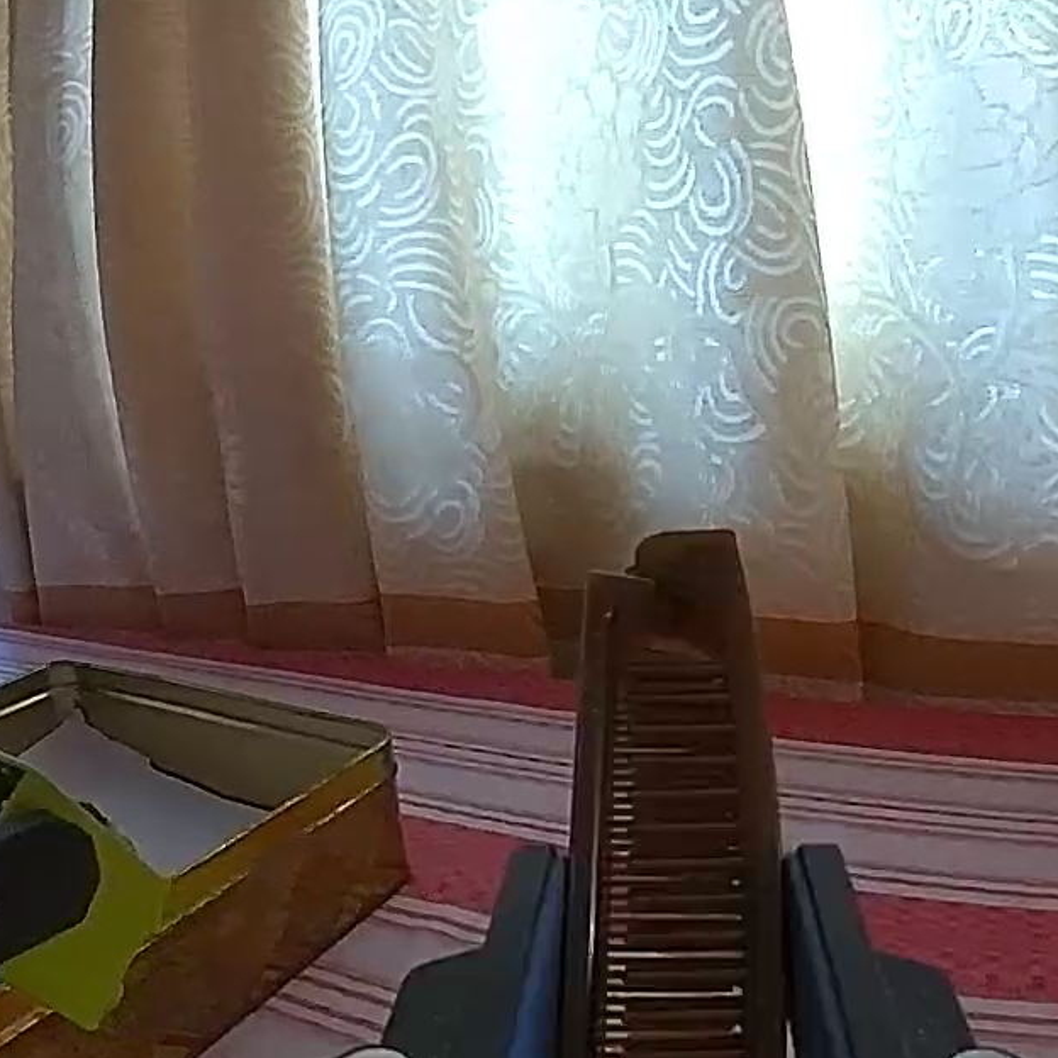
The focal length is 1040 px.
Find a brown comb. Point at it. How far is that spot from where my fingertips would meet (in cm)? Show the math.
Where the fingertips would meet: at (676, 893), depth ≈ 12.9 cm
Brown comb: at (677, 911), depth ≈ 11.3 cm
Ahead = object depth - fingertip depth = 11.3 - 12.9 = -1.6 cm
Right of the fingertips ≈ 0.0 cm
Down from the fingertips ≈ -0.3 cm
Distance = √(ahead² + right² + down²) = √((-1.6)² + 0.0² + (-0.3)²) = 1.6 cm
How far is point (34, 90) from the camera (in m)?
0.490
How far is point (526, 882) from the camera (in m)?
0.109
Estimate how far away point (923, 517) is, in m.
0.472
